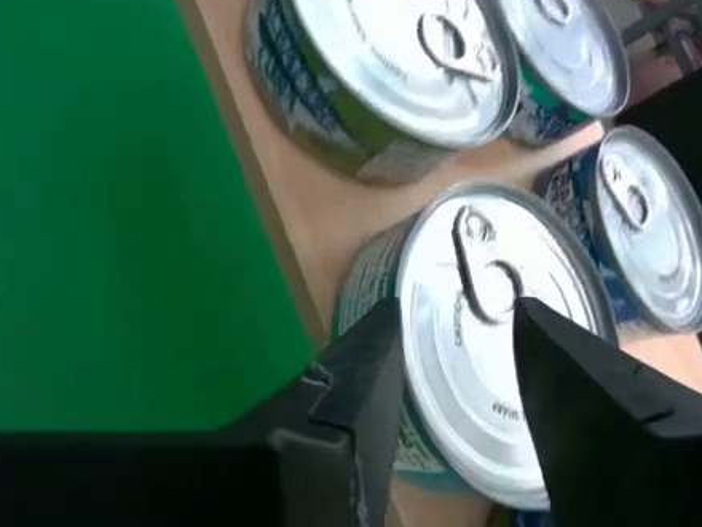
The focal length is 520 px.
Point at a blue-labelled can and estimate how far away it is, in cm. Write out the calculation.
Position in the image: (619, 192)
Opposite edges: (591, 148), (698, 331)
Size in pixels = √((698 − 591)² + (331 − 148)²) = 212 px
Actual size ≈ 8.2 cm
Depth = focal length × actual size ÷ size in pixels = 520 × 8.2 ÷ 212 = 20.1 cm
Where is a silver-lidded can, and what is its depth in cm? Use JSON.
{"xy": [382, 56], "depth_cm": 13.9}
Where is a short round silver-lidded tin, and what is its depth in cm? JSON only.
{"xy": [562, 29], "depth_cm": 21.0}
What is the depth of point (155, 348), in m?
0.245
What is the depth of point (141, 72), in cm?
28.3
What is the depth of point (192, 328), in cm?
25.8
